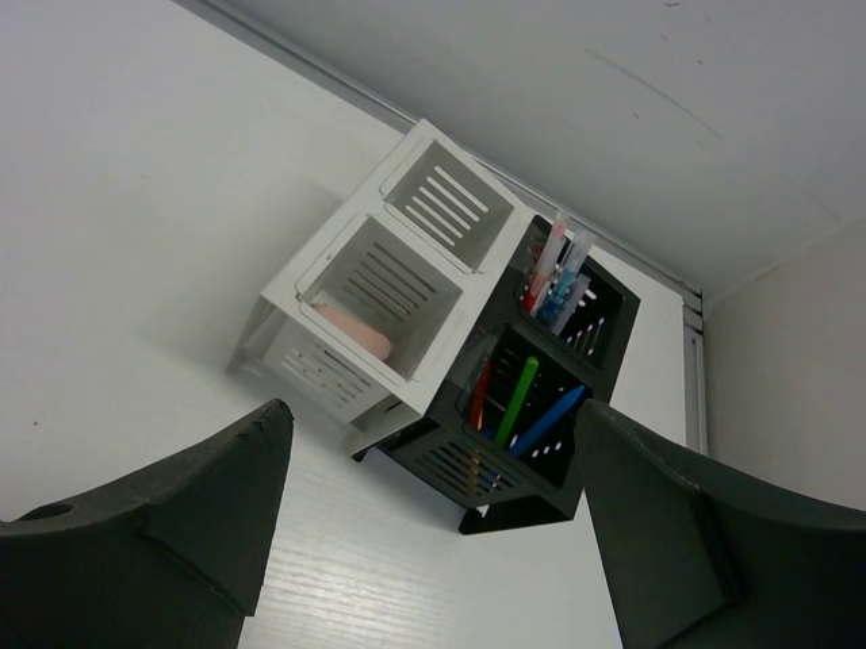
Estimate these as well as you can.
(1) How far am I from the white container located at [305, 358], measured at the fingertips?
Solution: 19.3 cm
